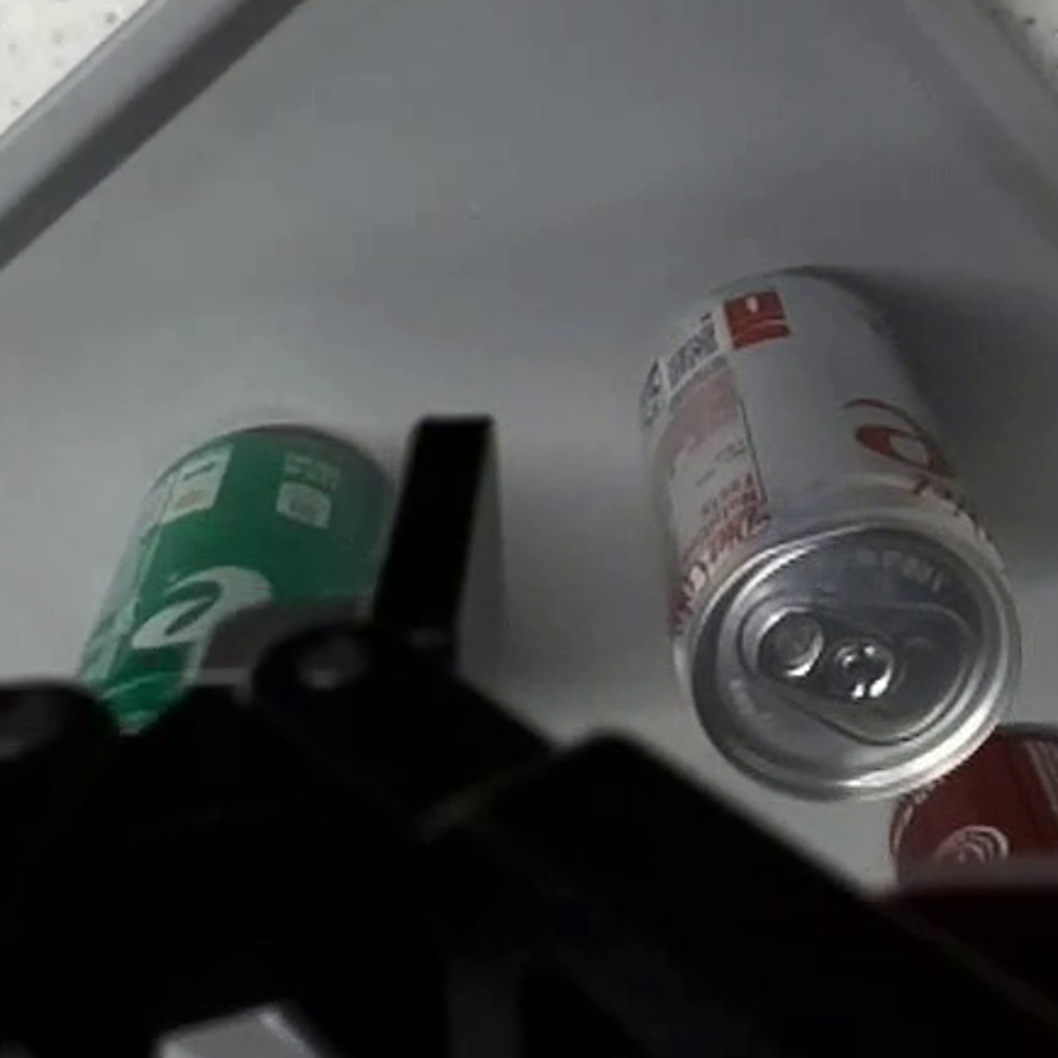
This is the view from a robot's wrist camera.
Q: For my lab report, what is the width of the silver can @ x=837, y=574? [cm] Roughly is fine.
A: 5 centimetres.
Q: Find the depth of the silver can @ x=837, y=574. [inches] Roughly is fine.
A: 11 inches.
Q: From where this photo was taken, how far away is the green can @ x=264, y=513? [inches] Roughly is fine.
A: 14 inches.
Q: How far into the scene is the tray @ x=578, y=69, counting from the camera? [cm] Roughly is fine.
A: 36 centimetres.
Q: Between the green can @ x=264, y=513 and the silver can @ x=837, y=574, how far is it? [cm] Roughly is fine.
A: 12 centimetres.
